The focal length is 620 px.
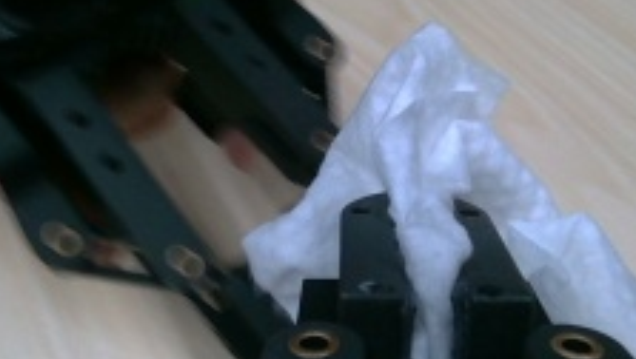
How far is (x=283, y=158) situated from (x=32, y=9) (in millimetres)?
60

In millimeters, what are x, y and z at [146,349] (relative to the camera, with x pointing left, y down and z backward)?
(49, 49, -180)

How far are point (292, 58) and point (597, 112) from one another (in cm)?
13.7

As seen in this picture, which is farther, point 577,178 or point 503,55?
point 503,55

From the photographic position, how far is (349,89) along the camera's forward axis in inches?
9.55

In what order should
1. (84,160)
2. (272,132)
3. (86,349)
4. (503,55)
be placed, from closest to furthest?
(84,160) → (272,132) → (86,349) → (503,55)

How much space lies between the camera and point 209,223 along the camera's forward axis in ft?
0.680

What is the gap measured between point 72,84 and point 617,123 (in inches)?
7.32

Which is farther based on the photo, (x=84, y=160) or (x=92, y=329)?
(x=92, y=329)

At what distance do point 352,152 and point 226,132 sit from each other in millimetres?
75

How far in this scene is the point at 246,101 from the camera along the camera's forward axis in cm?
14.1

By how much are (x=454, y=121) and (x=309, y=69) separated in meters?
0.061

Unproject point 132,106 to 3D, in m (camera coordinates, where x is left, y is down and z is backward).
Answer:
(0.049, -0.019, -0.167)

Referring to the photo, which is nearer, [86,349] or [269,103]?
[269,103]

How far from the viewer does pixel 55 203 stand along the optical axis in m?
0.118

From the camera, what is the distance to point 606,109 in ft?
0.746

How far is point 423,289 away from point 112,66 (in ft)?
0.366

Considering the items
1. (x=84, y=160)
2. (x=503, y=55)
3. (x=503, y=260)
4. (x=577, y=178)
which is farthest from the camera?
(x=503, y=55)

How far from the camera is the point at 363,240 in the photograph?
78 millimetres

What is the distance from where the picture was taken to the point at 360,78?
0.807 ft

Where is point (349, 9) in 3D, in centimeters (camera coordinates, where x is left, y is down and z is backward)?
(-1.4, -7.5, -27.5)

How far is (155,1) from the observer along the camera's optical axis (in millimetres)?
133

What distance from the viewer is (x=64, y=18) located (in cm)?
12.0
